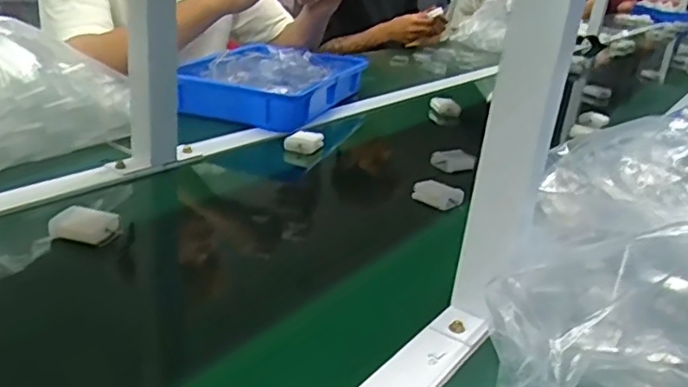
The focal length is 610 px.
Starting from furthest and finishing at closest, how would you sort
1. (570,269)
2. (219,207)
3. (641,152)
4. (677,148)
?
(219,207), (641,152), (677,148), (570,269)

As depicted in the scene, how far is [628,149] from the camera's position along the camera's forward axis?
2.240 ft

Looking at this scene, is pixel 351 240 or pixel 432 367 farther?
pixel 351 240

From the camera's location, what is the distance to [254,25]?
1275 millimetres

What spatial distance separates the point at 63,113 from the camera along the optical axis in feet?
2.361

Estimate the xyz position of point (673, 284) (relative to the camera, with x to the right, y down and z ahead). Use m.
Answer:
(0.282, 0.078, 0.523)

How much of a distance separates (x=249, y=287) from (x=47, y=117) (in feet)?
3.018

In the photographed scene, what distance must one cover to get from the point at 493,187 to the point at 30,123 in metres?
0.509

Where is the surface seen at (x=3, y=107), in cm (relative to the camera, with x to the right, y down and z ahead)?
(-35.8, -9.0, 64.3)

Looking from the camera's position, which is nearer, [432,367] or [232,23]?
[432,367]

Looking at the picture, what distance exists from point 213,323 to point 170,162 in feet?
2.599

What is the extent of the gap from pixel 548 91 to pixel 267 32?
954mm

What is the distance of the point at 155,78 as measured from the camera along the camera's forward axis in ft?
2.281

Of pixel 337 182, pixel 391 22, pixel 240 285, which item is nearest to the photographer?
pixel 240 285

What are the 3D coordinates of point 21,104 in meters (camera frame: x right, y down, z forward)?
(-0.352, -0.097, 0.666)

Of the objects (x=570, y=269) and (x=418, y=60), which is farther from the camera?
(x=418, y=60)

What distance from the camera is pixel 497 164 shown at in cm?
45.8

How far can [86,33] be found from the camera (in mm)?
933

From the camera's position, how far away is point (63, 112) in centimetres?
71.9

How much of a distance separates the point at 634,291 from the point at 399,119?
1.439 metres

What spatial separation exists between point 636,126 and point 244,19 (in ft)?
2.775

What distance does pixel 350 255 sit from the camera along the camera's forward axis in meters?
1.886

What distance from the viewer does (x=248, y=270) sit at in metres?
1.549
